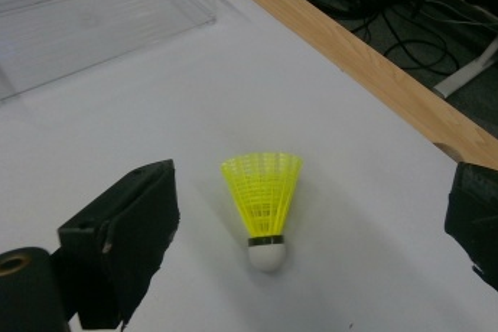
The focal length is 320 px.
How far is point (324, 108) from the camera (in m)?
0.332
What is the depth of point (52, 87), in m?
0.298
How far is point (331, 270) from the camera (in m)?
0.241
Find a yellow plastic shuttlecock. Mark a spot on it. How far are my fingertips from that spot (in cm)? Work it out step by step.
Where the fingertips would meet: pixel (304, 176), depth ≈ 11.2 cm
Yellow plastic shuttlecock: pixel (261, 173), depth ≈ 22.1 cm
Ahead = object depth − fingertip depth = 22.1 − 11.2 = 10.9 cm
Right of the fingertips ≈ -2.1 cm
Down from the fingertips ≈ 0.4 cm
Total distance = √(ahead² + right² + down²) = √(10.9² + (-2.1)² + 0.4²) = 11.1 cm
